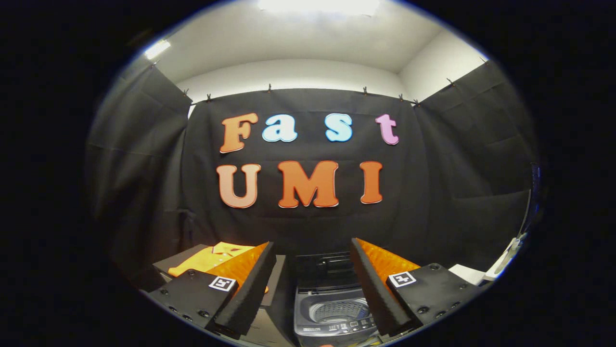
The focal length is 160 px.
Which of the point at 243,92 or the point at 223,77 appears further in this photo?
the point at 223,77

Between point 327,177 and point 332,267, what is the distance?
0.622 m

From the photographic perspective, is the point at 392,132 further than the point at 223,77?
No

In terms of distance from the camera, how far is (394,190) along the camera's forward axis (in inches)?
39.62

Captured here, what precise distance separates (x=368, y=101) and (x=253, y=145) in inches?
40.03

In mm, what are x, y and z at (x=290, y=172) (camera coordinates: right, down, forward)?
(-138, -27, 973)

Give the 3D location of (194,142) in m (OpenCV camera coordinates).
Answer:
(-0.915, -0.299, 0.916)

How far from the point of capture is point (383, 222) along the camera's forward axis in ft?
3.192

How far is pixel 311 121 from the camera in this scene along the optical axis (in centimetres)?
104.9

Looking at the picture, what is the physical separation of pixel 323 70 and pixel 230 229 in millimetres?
2139

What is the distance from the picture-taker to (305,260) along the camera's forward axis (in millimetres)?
540

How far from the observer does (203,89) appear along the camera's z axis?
126.5cm

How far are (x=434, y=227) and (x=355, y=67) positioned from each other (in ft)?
7.740

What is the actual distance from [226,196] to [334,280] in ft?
2.829

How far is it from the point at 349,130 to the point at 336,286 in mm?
1105

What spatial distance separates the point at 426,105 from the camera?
38.83 inches

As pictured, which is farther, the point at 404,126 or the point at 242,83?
the point at 242,83

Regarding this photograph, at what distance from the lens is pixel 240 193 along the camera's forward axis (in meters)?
0.935

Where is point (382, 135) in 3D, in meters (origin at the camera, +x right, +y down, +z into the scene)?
(0.536, -0.356, 1.057)

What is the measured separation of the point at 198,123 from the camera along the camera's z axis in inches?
37.12

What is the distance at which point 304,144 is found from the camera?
1.018 meters
